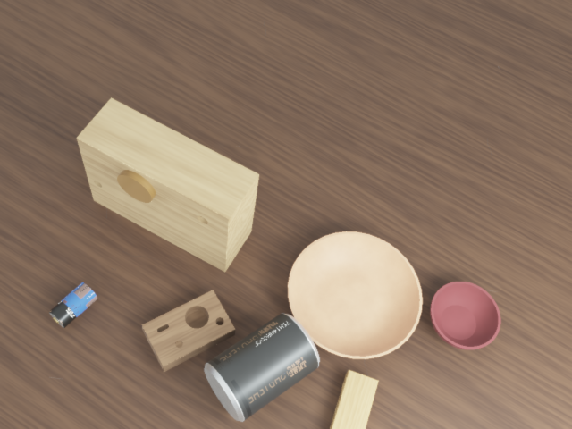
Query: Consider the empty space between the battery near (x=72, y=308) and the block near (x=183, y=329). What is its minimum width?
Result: 0.065 m
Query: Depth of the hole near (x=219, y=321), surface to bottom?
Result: 0.013 m
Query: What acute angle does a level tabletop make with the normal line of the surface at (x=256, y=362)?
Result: 90°
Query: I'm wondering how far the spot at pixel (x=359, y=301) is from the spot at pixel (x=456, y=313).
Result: 0.122 m
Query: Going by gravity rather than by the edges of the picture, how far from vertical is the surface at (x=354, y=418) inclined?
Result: 90°
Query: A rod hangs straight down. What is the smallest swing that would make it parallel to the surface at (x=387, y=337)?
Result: 51°
